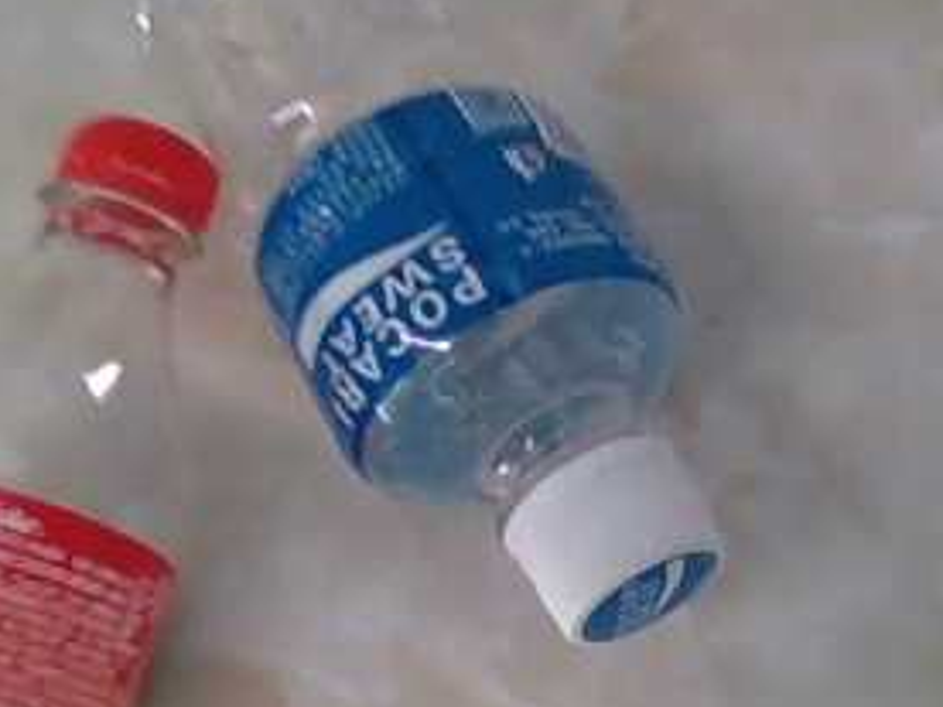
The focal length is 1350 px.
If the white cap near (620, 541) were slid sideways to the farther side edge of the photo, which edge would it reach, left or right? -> left
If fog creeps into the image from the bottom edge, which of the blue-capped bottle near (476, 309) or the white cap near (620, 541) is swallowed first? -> the white cap
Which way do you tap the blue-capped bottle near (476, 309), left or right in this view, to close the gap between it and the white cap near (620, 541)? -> right
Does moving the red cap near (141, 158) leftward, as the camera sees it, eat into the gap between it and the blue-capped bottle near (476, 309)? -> no
